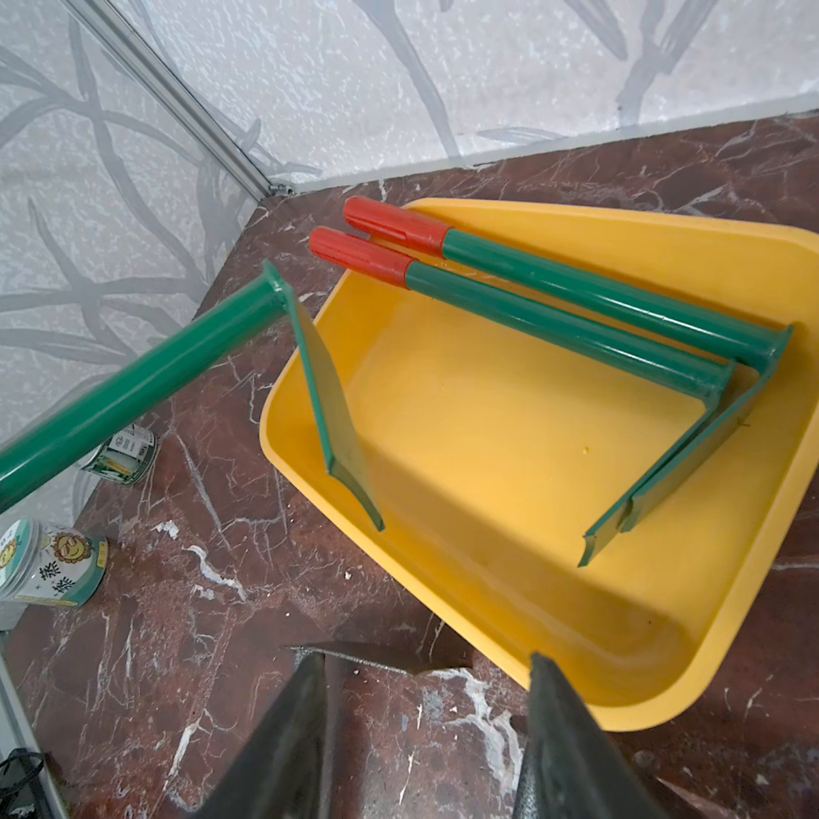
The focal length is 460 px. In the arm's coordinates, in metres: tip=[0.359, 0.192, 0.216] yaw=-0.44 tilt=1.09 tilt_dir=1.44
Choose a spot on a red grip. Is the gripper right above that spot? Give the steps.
Red grip: at (418, 231)
Where the gripper would land: (617, 698)
Offset right in the picture ≈ -0.076 m
Offset up in the picture ≈ 0.300 m
Picture right, in the arm's axes = (cos(yaw), sin(yaw)) = (cos(-0.44), sin(-0.44)) = (0.905, -0.426)
Picture up, in the arm's axes = (-sin(yaw), cos(yaw)) = (0.426, 0.905)
Move = offset right × picture right + offset up × picture up = -0.076 × (0.905, -0.426) + 0.300 × (0.426, 0.905) = (0.059, 0.304) m
Goal = tip + move = (0.359, 0.192) + (0.059, 0.304) = (0.418, 0.496) m
Distance to move = √(0.059² + 0.304²) = 0.310 m
Lined up (within 0.02 m)? 0.310 ≥ 0.02, so no
